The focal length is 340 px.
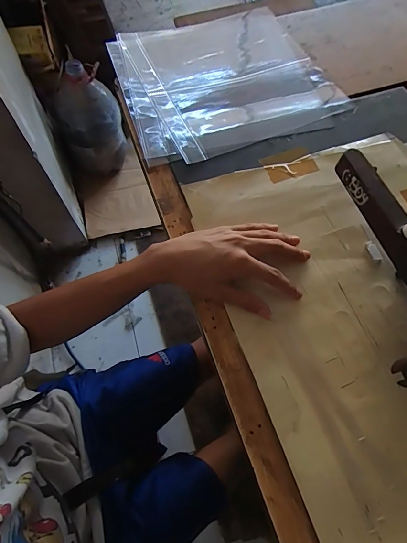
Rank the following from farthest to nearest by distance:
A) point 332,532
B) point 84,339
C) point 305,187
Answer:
point 84,339 → point 305,187 → point 332,532

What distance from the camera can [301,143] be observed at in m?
0.49

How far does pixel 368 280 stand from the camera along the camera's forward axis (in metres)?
0.40

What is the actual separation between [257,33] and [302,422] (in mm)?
618

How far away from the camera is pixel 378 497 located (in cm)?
31.8

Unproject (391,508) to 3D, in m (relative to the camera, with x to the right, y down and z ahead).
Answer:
(0.173, 0.217, 0.315)

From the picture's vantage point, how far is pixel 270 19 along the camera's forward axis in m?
0.60

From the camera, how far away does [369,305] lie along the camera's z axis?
0.39 meters

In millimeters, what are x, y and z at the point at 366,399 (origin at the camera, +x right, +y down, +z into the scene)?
(166, 131, 351)

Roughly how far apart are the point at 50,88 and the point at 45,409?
116.9 centimetres

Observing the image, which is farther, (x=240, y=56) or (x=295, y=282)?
(x=240, y=56)

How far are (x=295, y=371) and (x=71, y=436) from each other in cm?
35.9

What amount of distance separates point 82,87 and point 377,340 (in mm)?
1221

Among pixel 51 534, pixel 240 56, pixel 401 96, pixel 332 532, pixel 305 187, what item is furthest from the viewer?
pixel 240 56

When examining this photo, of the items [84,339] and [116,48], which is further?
[84,339]

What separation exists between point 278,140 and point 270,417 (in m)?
0.37

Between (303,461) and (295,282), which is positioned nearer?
(303,461)

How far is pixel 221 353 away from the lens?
372 mm

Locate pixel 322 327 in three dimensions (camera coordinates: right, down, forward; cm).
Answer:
(13.2, 6.2, 37.8)

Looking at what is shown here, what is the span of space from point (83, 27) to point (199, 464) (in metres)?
1.56

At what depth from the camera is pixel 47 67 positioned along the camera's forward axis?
45.63 inches

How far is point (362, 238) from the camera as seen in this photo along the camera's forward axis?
0.43 metres

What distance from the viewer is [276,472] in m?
0.33
